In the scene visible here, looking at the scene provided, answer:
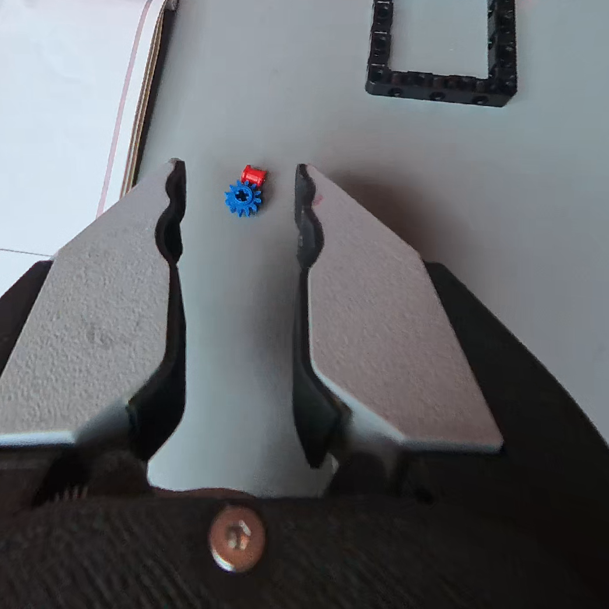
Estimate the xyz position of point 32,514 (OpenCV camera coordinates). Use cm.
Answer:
(-3.0, 2.3, 5.4)

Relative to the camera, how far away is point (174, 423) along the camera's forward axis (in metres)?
0.081

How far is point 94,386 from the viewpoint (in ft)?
0.230

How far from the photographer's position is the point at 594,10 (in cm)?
19.4

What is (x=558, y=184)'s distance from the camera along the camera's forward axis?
18.2 cm

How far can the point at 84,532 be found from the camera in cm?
5.3

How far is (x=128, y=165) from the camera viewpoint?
165mm

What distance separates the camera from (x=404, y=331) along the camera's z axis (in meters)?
0.084

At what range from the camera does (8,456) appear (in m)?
0.062

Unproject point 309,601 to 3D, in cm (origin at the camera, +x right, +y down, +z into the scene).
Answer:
(0.0, 2.8, 5.2)

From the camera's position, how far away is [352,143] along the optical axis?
180 mm
